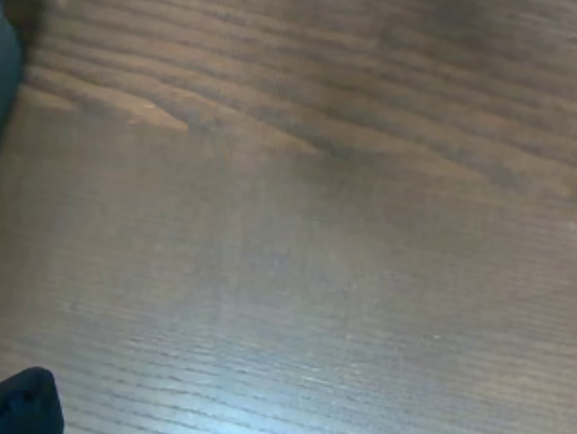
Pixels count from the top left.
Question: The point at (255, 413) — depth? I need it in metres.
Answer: 0.310 metres.

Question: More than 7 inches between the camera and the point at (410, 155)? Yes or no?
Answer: Yes.

